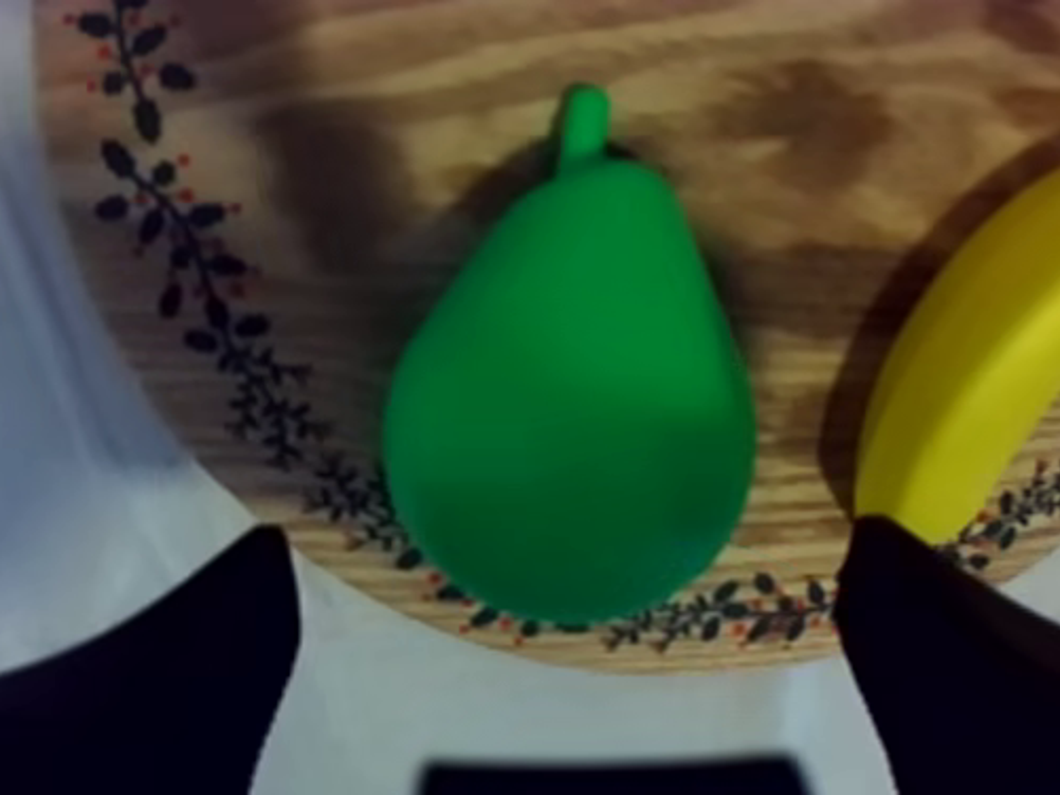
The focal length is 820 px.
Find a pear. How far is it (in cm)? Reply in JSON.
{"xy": [572, 434], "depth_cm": 13.9}
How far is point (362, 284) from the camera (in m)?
0.171
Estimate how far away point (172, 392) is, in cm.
17.3
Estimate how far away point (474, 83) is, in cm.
15.7
